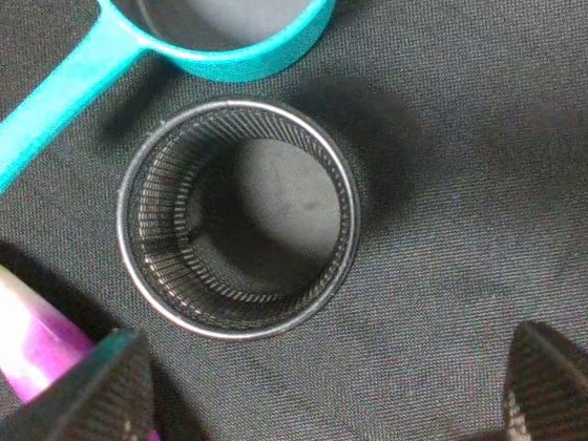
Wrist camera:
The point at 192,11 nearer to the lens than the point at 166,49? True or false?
False
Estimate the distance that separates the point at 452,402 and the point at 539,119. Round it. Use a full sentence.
From the point at 452,402 to the point at 539,119 it is 6 in.
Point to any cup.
237,216
